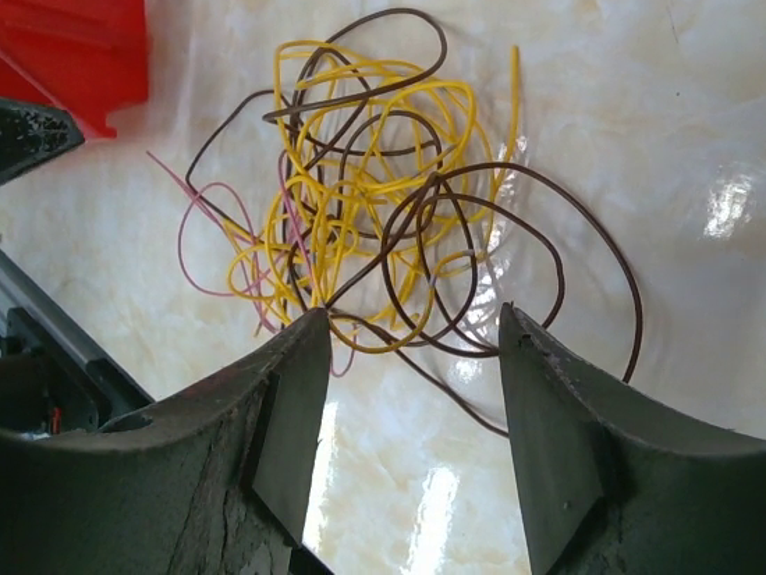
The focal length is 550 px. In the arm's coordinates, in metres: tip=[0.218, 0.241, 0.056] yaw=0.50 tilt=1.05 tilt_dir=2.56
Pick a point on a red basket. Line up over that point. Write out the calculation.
Red basket: pixel (64, 46)
Spot straight below the gripper: (499, 305)
Gap right in the picture ≈ -0.229 m
Gap up in the picture ≈ 0.123 m
Picture right, in the arm's axes = (cos(yaw), sin(yaw)) = (cos(0.50), sin(0.50)) = (0.878, 0.479)
Picture up, in the arm's axes = (-sin(yaw), cos(yaw)) = (-0.479, 0.878)
Move = gap right × picture right + gap up × picture up = -0.229 × (0.878, 0.479) + 0.123 × (-0.479, 0.878) = (-0.260, -0.002) m
Goal = tip + move = (0.218, 0.241) + (-0.260, -0.002) = (-0.042, 0.239) m
Length of the move = √((-0.260)² + (-0.002)²) = 0.260 m
Lined up to begin with (within 0.02 m)? 0.260 ≥ 0.02, so no
